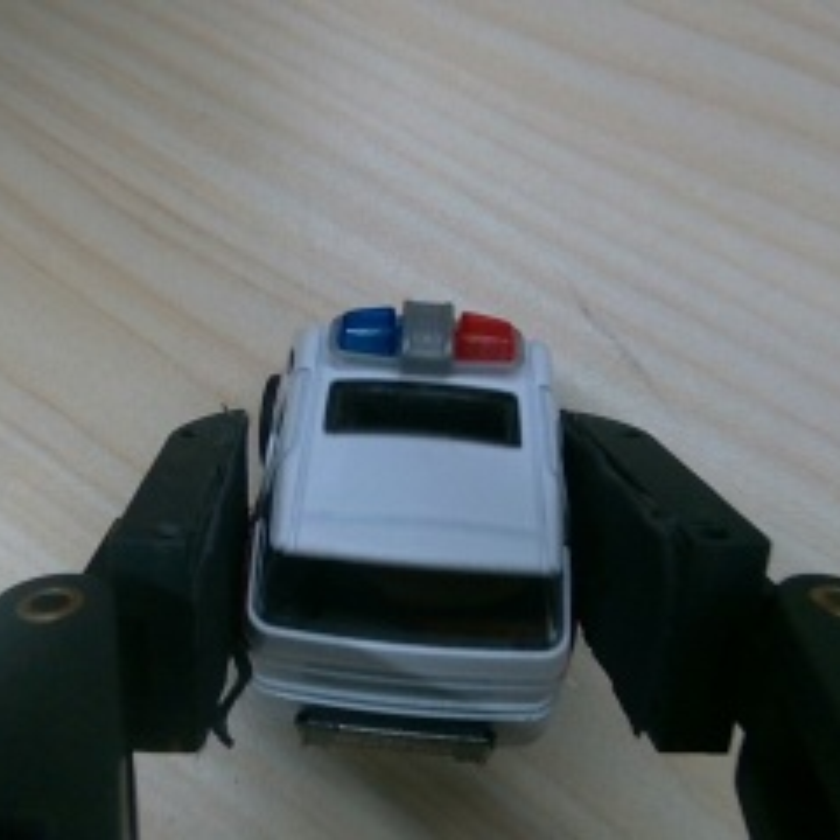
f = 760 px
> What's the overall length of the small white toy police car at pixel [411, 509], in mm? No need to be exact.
51 millimeters
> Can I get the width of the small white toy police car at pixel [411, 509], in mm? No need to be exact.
34 millimeters
